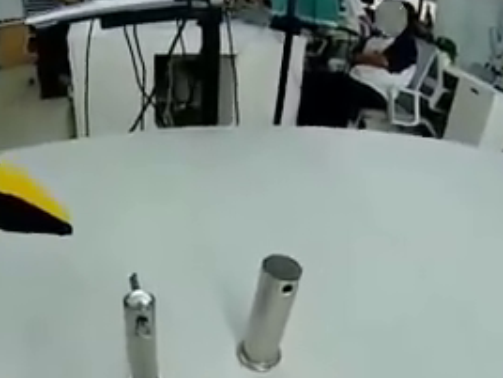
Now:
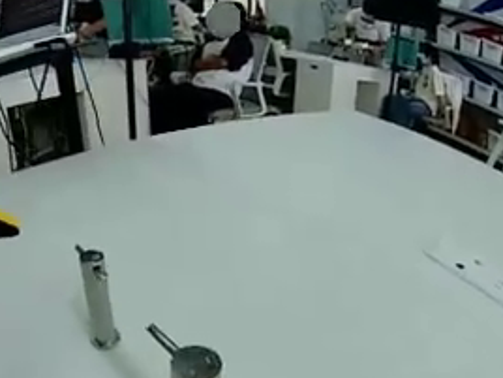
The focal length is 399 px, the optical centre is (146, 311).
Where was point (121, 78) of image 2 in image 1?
[277, 50]
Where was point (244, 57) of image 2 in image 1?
[407, 61]
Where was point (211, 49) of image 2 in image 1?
[374, 45]
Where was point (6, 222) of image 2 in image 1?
[57, 217]
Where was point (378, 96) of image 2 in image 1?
out of view
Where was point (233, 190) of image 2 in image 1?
[362, 222]
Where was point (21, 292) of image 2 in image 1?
[79, 288]
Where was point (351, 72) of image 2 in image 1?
out of view
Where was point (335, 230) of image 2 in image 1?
[459, 311]
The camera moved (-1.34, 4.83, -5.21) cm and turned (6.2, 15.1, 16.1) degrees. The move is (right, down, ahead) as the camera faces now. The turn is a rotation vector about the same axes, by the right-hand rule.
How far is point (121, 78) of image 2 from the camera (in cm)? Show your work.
Same point in image 1: (277, 50)
Lens distortion: too large to triangulate
Estimated depth ≈ 172.2 cm
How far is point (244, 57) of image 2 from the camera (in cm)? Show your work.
Same point in image 1: (407, 61)
Lens distortion: too large to triangulate
Estimated depth ≈ 200.2 cm
